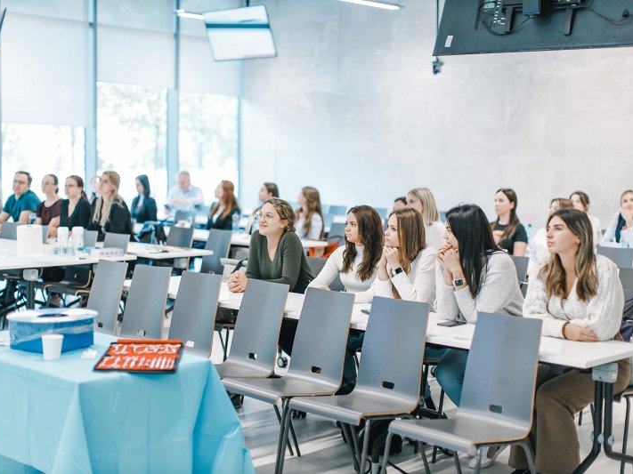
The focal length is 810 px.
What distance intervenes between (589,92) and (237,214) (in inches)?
184

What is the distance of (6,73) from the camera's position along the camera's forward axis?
11576 mm

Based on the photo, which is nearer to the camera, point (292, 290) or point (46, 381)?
point (46, 381)

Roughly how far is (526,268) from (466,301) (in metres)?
1.73

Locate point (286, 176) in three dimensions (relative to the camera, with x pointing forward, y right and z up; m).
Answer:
(14.06, -0.52, 1.05)

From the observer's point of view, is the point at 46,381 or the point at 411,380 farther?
the point at 411,380

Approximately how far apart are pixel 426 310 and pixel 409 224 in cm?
102

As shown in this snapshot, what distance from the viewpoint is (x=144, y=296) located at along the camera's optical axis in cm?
496

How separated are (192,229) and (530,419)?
5.22 metres

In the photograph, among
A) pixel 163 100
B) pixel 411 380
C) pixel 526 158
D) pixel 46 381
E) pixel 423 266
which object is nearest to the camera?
pixel 46 381

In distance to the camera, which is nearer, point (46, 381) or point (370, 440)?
point (46, 381)

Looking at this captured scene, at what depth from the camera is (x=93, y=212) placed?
830 centimetres

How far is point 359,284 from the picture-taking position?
521 cm

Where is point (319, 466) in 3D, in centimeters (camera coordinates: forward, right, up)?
(423, 1, -120)

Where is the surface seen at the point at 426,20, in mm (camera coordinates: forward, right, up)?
(11860, 1600, 3173)

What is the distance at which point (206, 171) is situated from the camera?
47.2 ft

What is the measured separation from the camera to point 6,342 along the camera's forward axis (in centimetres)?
352

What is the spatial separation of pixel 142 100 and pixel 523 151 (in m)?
6.21

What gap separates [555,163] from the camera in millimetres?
10572

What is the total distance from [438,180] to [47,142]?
587 cm

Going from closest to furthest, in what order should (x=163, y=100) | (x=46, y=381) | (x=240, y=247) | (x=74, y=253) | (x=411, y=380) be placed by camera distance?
(x=46, y=381) → (x=411, y=380) → (x=74, y=253) → (x=240, y=247) → (x=163, y=100)

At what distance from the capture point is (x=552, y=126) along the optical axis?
10580mm

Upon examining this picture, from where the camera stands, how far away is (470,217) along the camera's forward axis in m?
4.30
